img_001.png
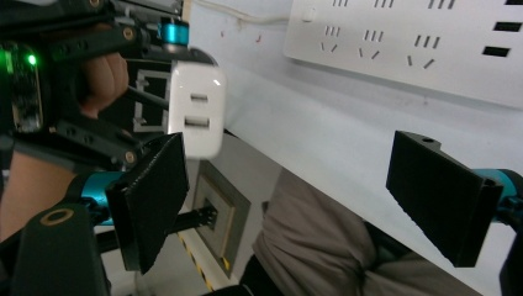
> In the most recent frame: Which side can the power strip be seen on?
Right
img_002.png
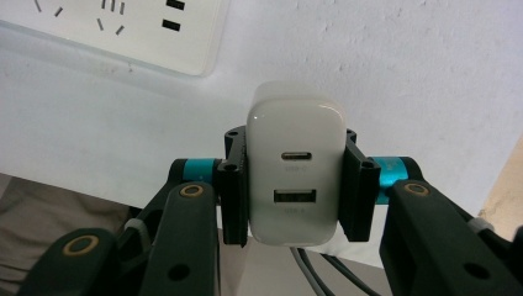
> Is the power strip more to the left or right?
Left
